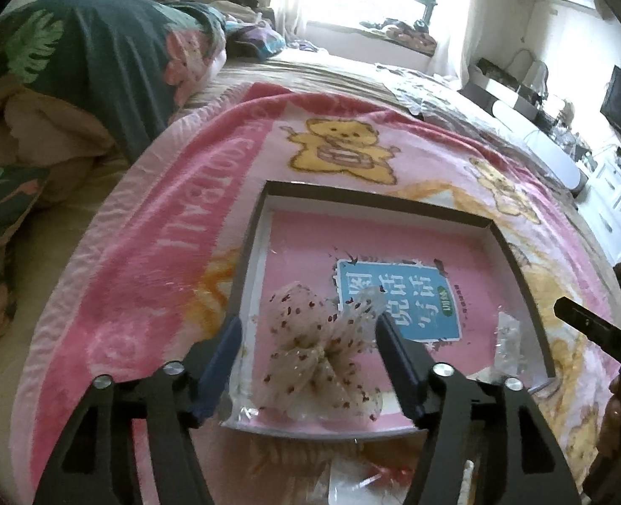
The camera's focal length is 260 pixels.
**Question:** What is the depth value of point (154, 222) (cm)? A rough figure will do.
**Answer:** It's 25 cm away.

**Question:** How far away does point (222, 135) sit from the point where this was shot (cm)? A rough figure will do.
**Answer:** 37 cm, roughly.

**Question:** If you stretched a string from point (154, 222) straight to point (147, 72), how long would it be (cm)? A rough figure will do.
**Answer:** About 21 cm apart.

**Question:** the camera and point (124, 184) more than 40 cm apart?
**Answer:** no

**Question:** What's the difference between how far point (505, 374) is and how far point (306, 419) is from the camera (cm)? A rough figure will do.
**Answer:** It's 3 cm farther away.

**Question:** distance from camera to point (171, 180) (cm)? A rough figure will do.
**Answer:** Maybe 29 cm.

